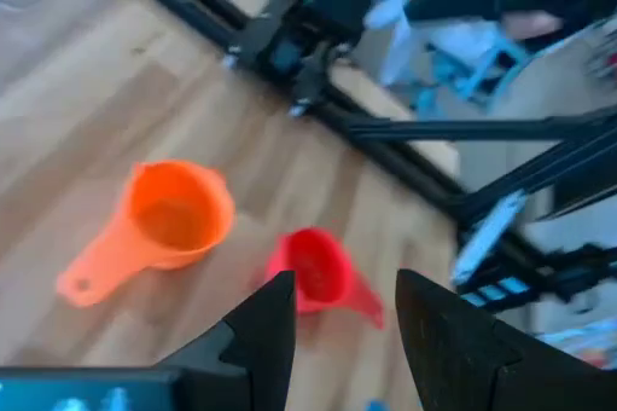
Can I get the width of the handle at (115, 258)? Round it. 3cm
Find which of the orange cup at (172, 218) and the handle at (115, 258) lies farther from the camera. The orange cup
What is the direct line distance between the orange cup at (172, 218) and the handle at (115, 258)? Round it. 9cm
